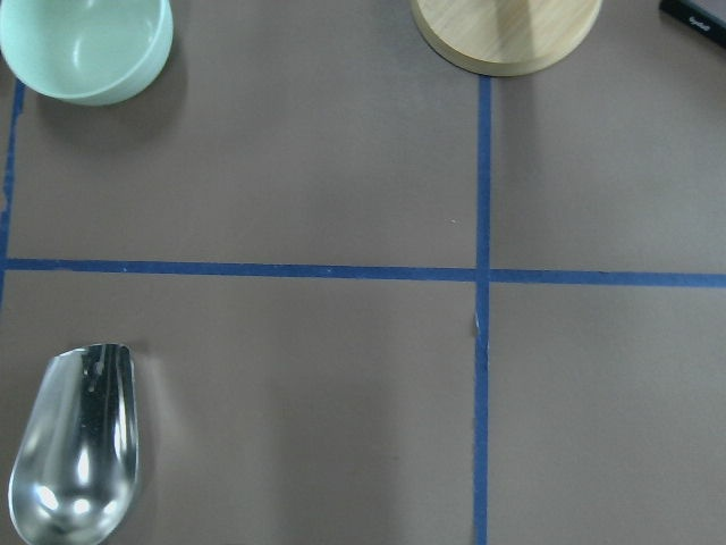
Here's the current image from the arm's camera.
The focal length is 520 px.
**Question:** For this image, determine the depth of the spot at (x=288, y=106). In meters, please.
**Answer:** 0.429 meters.

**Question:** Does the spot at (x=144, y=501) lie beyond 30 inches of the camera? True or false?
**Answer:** False.

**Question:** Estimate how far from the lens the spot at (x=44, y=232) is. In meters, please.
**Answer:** 0.441 meters.

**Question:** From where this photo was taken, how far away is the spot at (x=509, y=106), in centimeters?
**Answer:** 40.9 centimeters.

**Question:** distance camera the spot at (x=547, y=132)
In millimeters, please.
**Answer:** 404 millimeters.

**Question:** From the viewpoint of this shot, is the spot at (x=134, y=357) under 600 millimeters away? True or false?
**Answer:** True.

